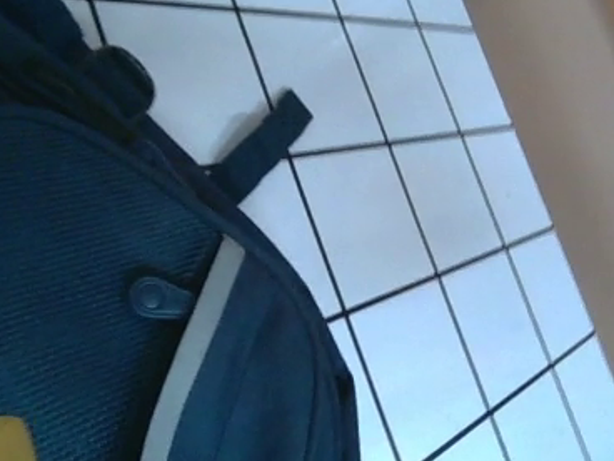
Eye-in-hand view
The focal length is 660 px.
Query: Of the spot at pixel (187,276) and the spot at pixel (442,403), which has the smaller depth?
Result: spot at pixel (187,276)
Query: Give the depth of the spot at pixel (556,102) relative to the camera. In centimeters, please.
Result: 64.2
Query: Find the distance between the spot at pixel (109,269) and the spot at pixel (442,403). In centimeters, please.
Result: 27.2
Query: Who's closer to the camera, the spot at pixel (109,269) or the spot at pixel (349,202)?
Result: spot at pixel (109,269)
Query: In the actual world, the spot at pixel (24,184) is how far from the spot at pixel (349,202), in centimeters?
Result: 24.7
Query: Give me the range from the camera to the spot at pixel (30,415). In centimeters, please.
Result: 19.3
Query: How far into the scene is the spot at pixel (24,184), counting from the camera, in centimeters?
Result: 20.6
